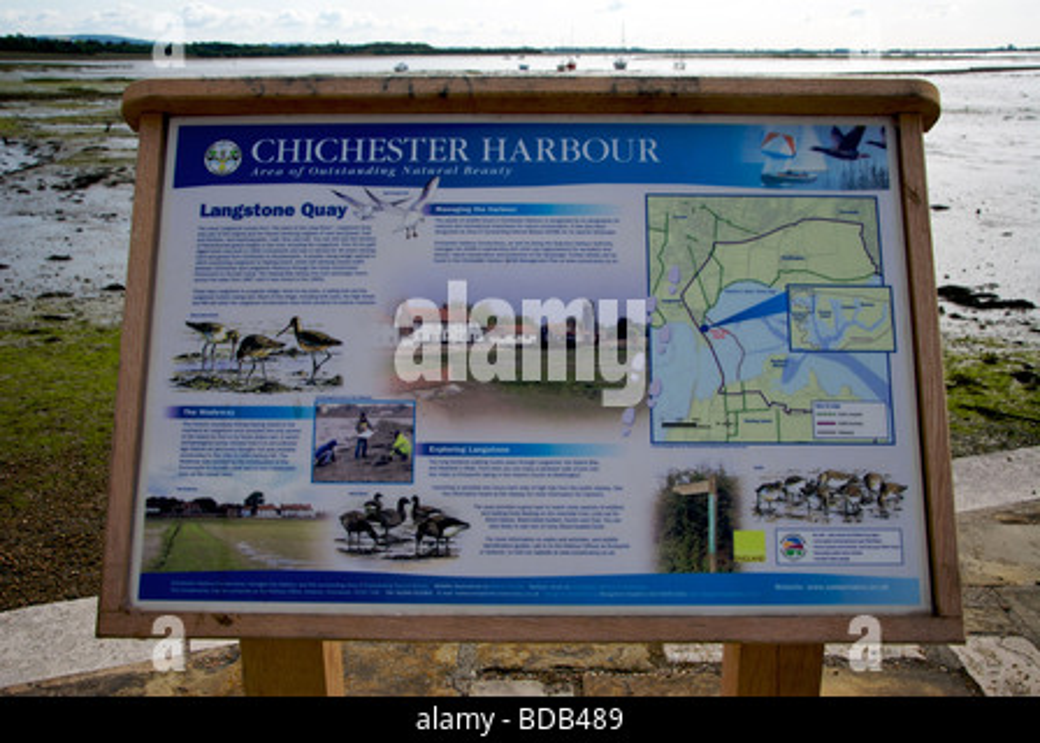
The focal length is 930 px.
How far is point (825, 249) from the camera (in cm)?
135.9
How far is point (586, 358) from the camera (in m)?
1.326
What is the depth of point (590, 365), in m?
1.326
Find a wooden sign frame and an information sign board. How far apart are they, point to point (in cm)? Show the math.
Wooden sign frame: pixel (530, 98), depth ≈ 135.7 cm
Information sign board: pixel (532, 365), depth ≈ 132.6 cm
Gap across the image ≈ 38.9 cm
Depth gap = 135.7 - 132.6 = 3.1 cm
Straight-line distance = sqrt(gap across the image^2 + depth gap^2) = sqrt(38.9^2 + 3.1^2) = 39.0 cm
